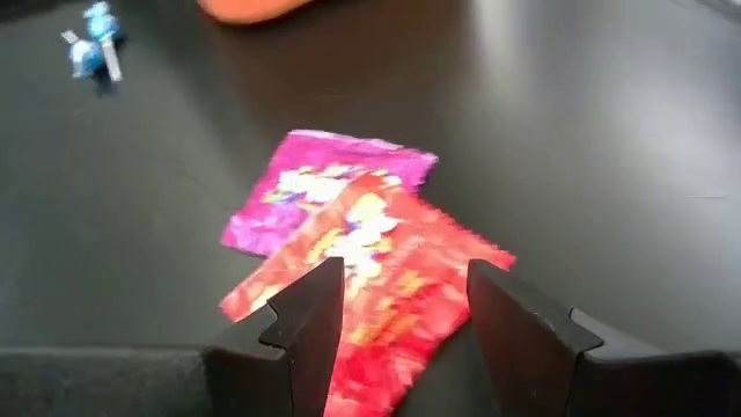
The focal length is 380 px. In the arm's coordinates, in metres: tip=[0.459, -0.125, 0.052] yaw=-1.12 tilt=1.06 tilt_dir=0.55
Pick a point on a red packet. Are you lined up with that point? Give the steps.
Red packet: pixel (405, 248)
Spot straight below the gripper: (419, 321)
Gap right in the picture ≈ -0.003 m
Gap up in the picture ≈ 0.027 m
Picture right, in the arm's axes = (cos(yaw), sin(yaw)) = (cos(-1.12), sin(-1.12)) = (0.436, -0.900)
Picture up, in the arm's axes = (-sin(yaw), cos(yaw)) = (0.900, 0.436)
Move = gap right × picture right + gap up × picture up = -0.003 × (0.436, -0.900) + 0.027 × (0.900, 0.436) = (0.023, 0.014) m
Target = tip + move = (0.459, -0.125) + (0.023, 0.014) = (0.482, -0.111) m
Distance to move = √(0.023² + 0.014²) = 0.027 m
Lined up (within 0.02 m)? 0.027 ≥ 0.02, so no
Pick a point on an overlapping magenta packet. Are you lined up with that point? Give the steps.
Overlapping magenta packet: pixel (320, 158)
Spot straight below the gripper: (419, 321)
Gap right in the picture ≈ -0.043 m
Gap up in the picture ≈ 0.086 m
Picture right, in the arm's axes = (cos(yaw), sin(yaw)) = (cos(-1.12), sin(-1.12)) = (0.436, -0.900)
Picture up, in the arm's axes = (-sin(yaw), cos(yaw)) = (0.900, 0.436)
Move = gap right × picture right + gap up × picture up = -0.043 × (0.436, -0.900) + 0.086 × (0.900, 0.436) = (0.059, 0.076) m
Target = tip + move = (0.459, -0.125) + (0.059, 0.076) = (0.518, -0.049) m
Distance to move = √(0.059² + 0.076²) = 0.096 m
Lined up (within 0.02 m)? 0.096 ≥ 0.02, so no
